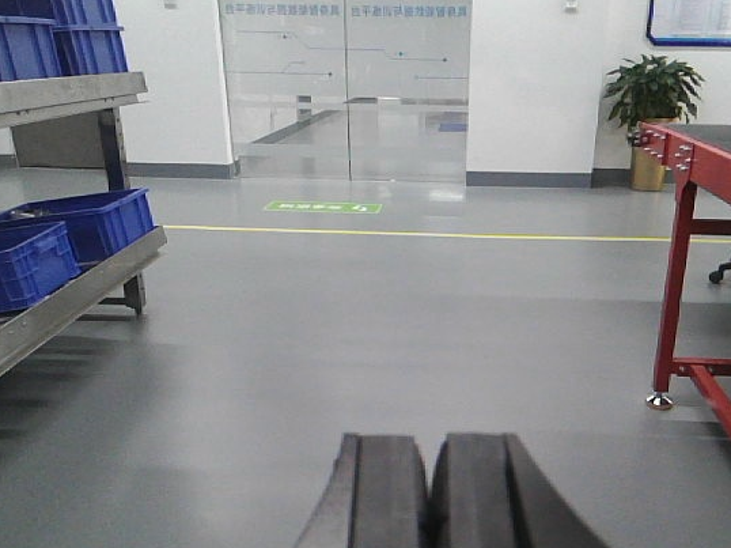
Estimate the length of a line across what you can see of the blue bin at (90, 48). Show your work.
Physical size: about 13.6 cm
Endpoints: (89, 26), (92, 73)
Apparent size = sqrt((92 - 89)^2 + (73 - 26)^2) = 47 px
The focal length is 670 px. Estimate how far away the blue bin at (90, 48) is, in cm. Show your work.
Depth = focal length * physical size / apparent size = 670 * 13.6 / 47 = 193.9 cm
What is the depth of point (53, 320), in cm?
176.4
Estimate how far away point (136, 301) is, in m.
2.606
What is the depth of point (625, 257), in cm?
335.3
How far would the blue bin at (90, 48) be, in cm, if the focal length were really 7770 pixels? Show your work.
Depth = focal length * physical size / apparent size = 7770 * 13.6 / 47 = 2248.3 cm
